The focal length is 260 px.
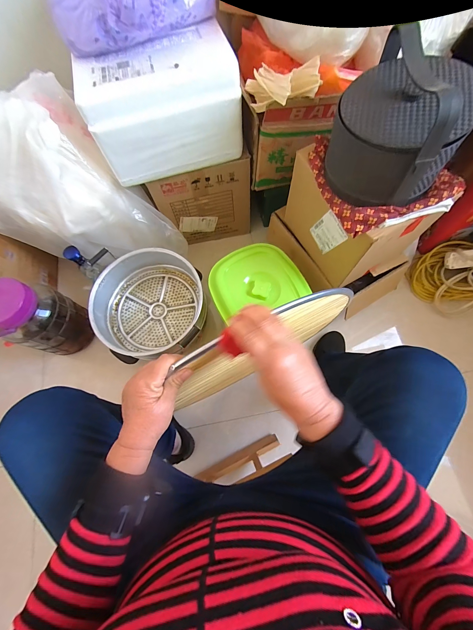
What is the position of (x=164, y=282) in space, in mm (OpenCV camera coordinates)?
(-239, -107, 874)

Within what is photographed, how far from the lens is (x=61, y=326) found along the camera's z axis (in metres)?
0.759

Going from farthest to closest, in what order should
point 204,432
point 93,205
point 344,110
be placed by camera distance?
point 204,432 → point 93,205 → point 344,110

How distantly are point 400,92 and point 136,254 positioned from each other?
0.699 meters

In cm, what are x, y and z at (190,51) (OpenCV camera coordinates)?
(-9.6, -55.1, 54.7)

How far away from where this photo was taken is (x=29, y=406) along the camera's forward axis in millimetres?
413

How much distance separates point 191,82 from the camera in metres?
0.539

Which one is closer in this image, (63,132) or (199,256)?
(63,132)

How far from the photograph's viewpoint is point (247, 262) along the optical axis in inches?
28.08

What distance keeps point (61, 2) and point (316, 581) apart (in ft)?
3.115

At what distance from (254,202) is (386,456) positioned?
0.971 metres

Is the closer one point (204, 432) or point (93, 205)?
point (93, 205)

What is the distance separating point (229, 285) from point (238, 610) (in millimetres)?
596

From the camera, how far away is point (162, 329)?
82.4 cm

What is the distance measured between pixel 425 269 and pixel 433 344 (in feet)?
1.013

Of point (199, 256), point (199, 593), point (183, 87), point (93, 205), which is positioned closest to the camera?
point (199, 593)

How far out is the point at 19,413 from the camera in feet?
1.329

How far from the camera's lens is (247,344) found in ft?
1.024

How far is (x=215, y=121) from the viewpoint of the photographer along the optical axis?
1.942 ft

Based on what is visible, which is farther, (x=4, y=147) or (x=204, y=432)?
(x=204, y=432)

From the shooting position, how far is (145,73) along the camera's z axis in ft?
1.750

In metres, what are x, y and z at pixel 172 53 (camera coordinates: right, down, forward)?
(-0.133, -0.543, 0.544)

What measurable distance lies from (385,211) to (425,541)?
495mm
